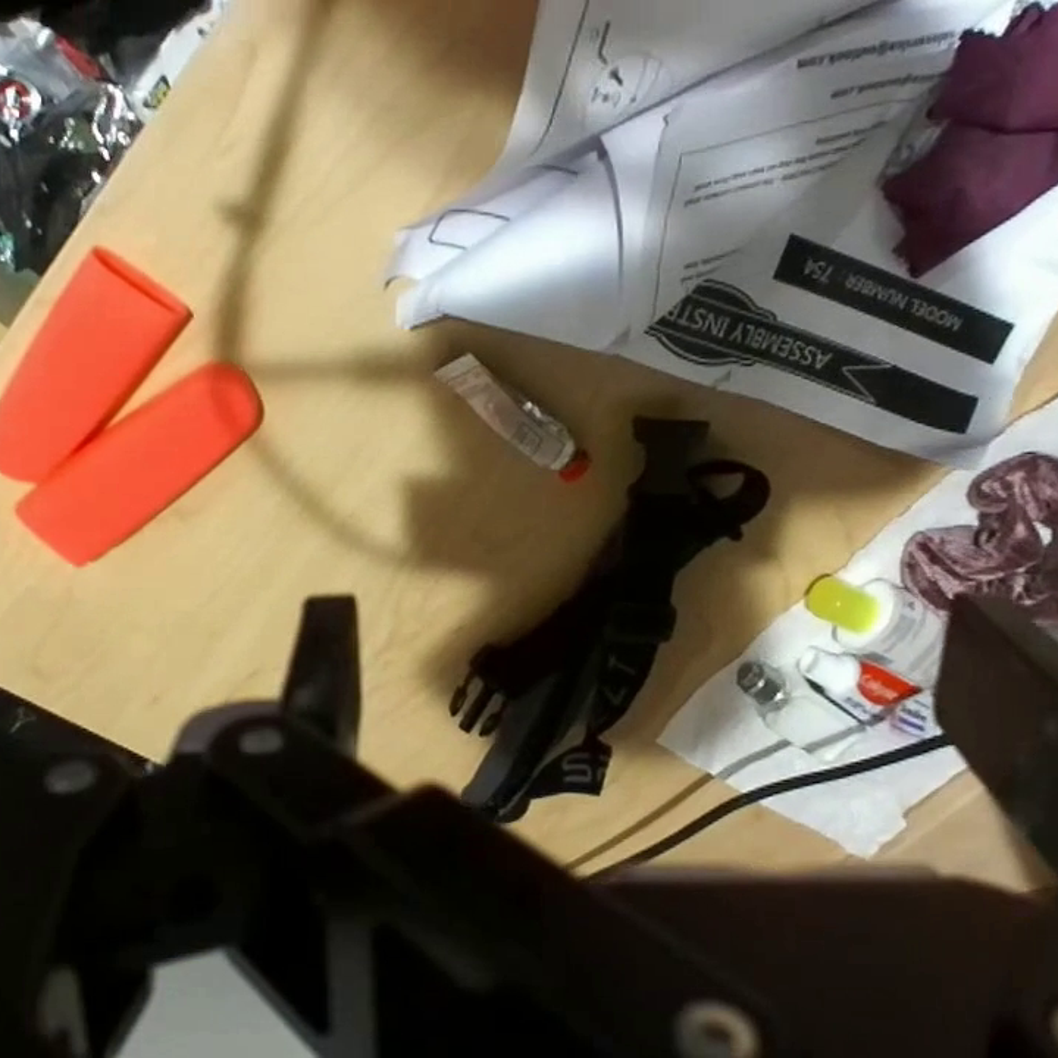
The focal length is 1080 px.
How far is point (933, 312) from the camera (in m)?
0.472
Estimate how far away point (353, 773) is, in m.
0.110
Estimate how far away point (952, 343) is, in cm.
48.0
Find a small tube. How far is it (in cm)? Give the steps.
Pixel: (516, 419)
Edges: (443, 365), (585, 472)
Size in pixels = sqrt((585 - 443)**2 + (472 - 365)**2) = 178 px
True size ~ 8.4 cm
Distance from the camera = focal length * true size / size in pixels = 1080 * 8.4 / 178 = 51.0 cm
